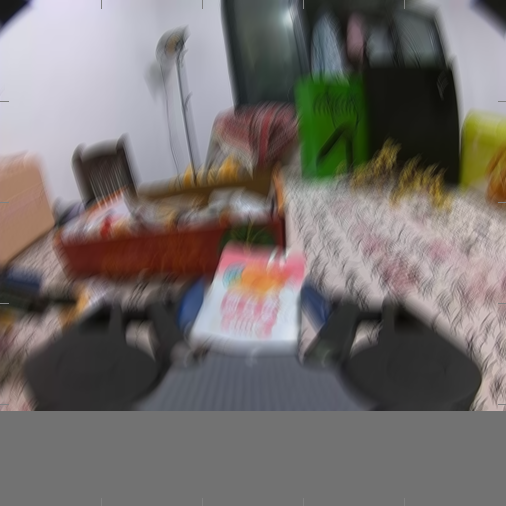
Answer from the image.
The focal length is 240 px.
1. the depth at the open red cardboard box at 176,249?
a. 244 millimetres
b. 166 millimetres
a
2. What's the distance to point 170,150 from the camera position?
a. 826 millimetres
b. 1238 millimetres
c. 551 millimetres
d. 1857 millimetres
d
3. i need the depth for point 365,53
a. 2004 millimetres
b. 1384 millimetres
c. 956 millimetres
a
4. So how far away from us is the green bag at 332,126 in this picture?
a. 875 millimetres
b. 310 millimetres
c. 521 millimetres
c
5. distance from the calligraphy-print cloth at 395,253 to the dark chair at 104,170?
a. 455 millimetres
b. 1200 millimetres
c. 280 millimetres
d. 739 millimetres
b
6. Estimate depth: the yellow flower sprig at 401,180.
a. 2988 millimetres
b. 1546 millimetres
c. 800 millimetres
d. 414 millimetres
d
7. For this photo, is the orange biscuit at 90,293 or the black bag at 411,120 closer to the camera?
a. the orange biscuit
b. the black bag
a
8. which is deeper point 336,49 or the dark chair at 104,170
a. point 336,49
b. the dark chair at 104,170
a
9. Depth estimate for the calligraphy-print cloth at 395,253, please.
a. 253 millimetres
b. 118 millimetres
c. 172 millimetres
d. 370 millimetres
a
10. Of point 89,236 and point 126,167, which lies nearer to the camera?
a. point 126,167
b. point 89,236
b
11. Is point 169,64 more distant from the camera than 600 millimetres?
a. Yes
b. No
a
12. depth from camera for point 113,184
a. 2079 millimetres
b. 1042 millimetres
b
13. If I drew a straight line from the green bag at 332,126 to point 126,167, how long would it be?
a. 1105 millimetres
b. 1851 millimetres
a
